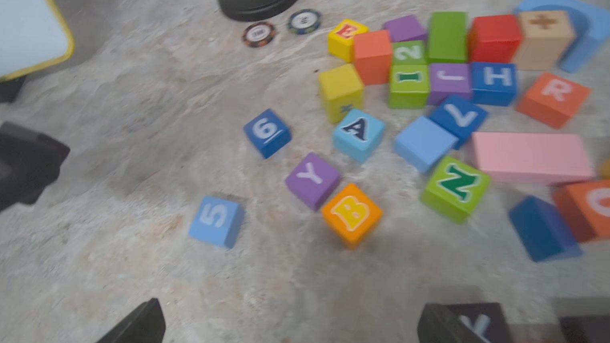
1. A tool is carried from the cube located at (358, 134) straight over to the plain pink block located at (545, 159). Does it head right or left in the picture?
Right.
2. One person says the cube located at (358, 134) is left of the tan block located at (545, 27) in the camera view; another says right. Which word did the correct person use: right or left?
Left.
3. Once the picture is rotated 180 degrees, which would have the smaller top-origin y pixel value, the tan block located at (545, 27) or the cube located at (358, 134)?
The cube.
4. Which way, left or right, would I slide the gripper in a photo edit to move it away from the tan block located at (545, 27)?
Left.
